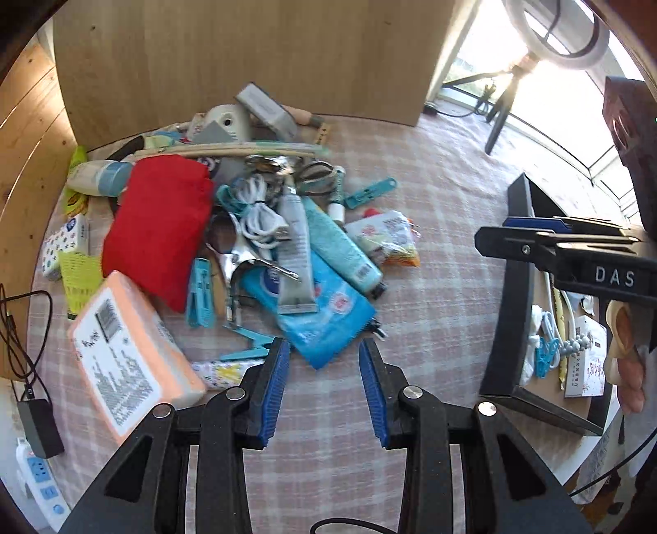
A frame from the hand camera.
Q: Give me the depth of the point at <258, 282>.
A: around 181 millimetres
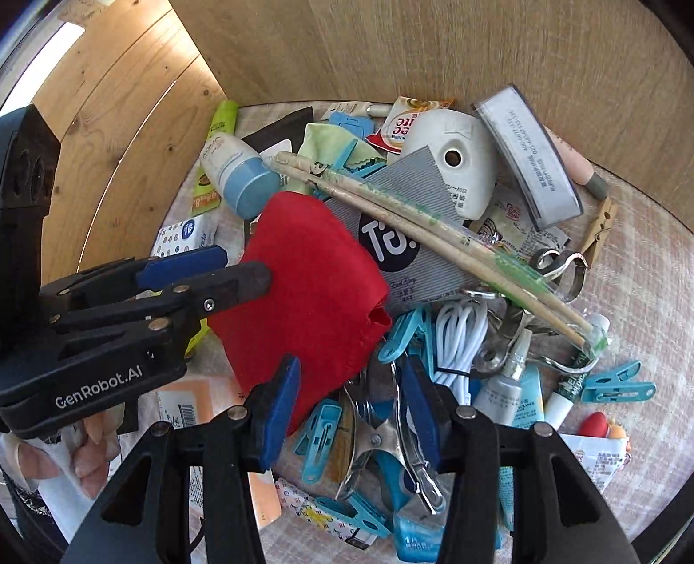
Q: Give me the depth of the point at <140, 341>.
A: around 65 millimetres
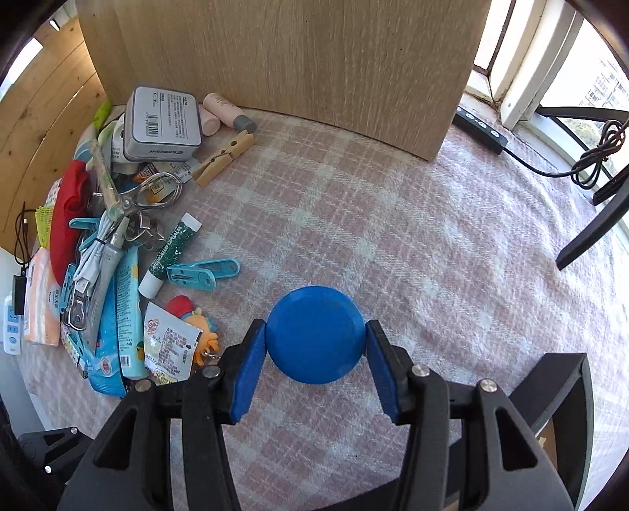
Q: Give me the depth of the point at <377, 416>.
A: around 119 millimetres
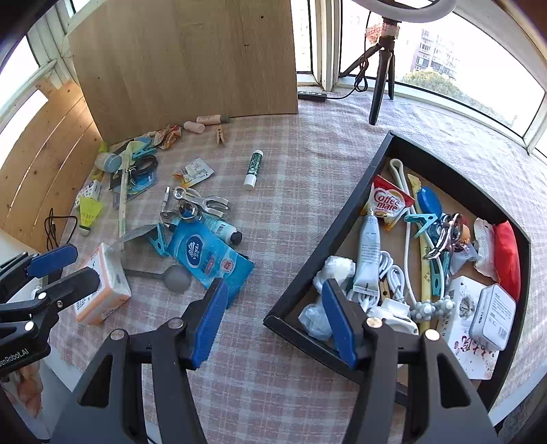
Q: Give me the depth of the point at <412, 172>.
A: around 260 millimetres
